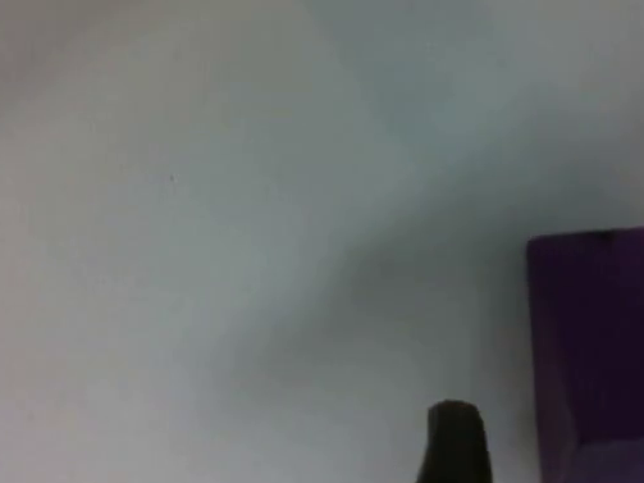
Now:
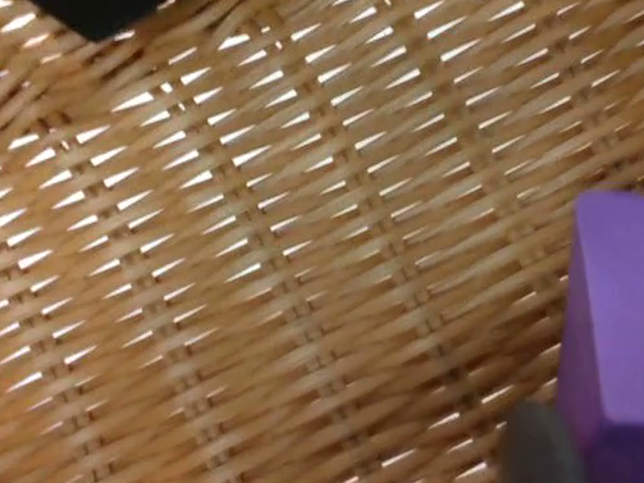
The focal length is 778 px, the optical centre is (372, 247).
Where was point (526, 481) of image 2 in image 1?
on the gripper
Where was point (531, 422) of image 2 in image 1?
on the gripper
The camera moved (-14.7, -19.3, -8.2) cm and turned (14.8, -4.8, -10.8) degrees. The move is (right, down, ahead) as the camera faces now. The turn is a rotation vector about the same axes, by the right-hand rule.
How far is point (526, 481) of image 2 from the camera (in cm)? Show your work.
In image 1: it moves with the camera, so can't triangulate
Depth ~ 9.2 cm
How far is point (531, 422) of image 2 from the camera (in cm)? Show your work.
In image 1: it moves with the camera, so can't triangulate
Depth ~ 10.8 cm
